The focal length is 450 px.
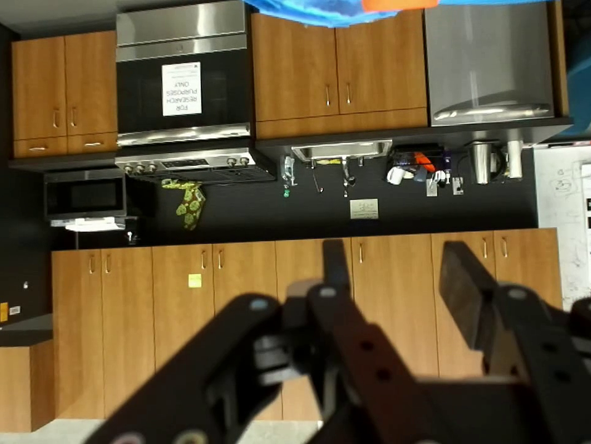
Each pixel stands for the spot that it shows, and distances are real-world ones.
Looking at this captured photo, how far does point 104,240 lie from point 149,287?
592mm

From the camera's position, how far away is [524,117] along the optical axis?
203.4 cm

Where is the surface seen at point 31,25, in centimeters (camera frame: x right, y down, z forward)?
(-162.3, -120.7, 285.7)

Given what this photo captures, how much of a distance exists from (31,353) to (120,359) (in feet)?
1.61

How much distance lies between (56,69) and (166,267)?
1.43m

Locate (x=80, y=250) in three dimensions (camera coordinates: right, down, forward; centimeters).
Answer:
(-137.6, 18.4, 296.0)

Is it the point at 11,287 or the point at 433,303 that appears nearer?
the point at 433,303

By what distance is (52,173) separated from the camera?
3.05 metres

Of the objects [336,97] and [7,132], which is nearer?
[336,97]

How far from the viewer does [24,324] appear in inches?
116.89

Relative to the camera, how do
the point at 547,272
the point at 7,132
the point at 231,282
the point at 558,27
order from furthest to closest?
the point at 7,132 → the point at 231,282 → the point at 547,272 → the point at 558,27

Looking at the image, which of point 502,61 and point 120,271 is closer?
point 502,61

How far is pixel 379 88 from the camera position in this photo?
2.28m

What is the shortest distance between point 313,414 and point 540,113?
73.33 inches

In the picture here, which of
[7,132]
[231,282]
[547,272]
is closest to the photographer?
[547,272]

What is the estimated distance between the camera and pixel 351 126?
230.0 centimetres

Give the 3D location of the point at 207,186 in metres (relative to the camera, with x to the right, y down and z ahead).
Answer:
(-0.574, -0.231, 2.977)

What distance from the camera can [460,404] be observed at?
86 millimetres

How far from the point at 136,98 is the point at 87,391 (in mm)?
1812

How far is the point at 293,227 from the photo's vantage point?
279.8cm

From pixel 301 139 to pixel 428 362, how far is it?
134.4 cm

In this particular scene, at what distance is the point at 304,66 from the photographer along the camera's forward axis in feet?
7.82

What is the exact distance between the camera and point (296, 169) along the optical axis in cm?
281.3
